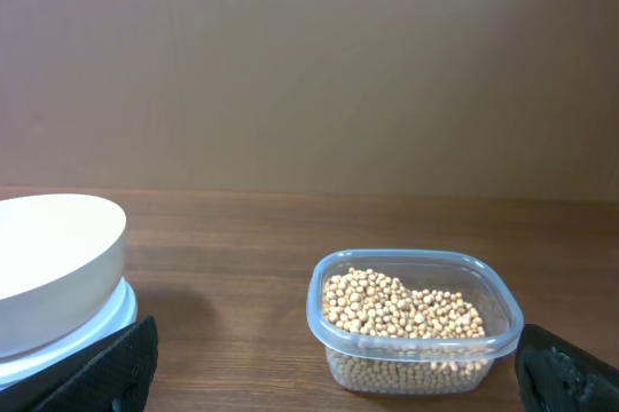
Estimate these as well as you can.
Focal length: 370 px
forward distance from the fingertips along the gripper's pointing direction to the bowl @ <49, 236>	23.7 cm
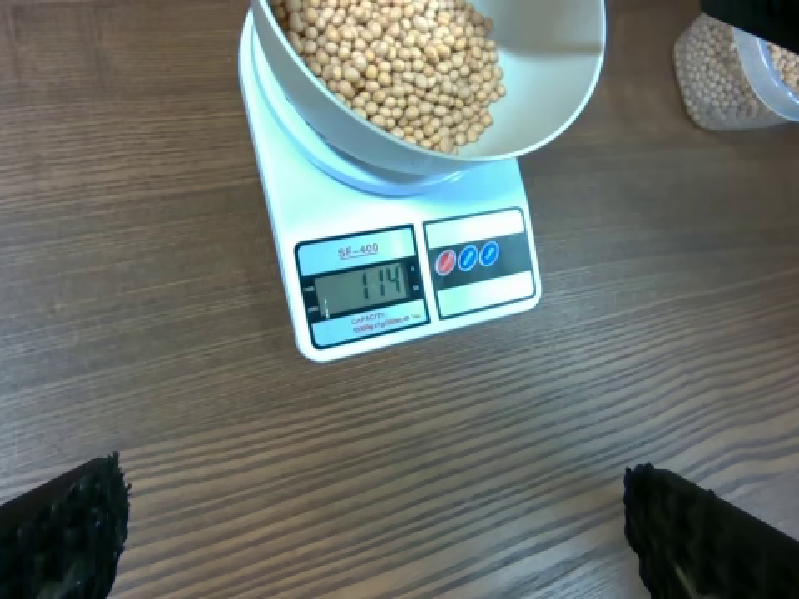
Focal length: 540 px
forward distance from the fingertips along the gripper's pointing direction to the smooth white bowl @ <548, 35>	24.0 cm
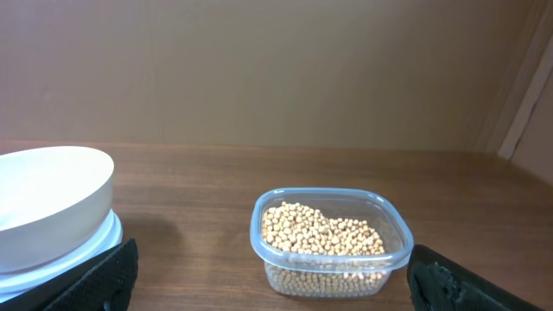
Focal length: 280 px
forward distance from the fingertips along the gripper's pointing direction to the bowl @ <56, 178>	23.7 cm
